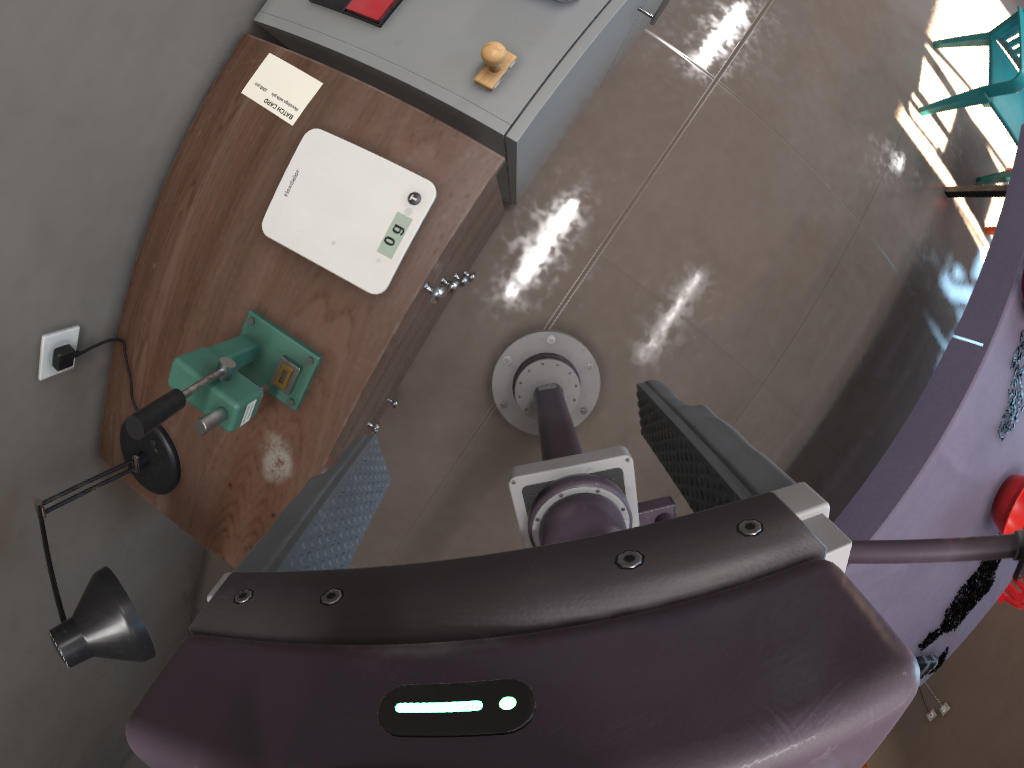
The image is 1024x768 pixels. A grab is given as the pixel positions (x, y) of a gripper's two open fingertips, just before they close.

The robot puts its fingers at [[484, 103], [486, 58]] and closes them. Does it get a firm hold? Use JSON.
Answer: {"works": false, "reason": "finger_hits_object"}

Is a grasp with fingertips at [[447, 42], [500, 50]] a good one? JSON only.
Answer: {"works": false, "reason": "finger_hits_object"}

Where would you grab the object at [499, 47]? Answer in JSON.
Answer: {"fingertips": [[473, 62], [513, 57]]}

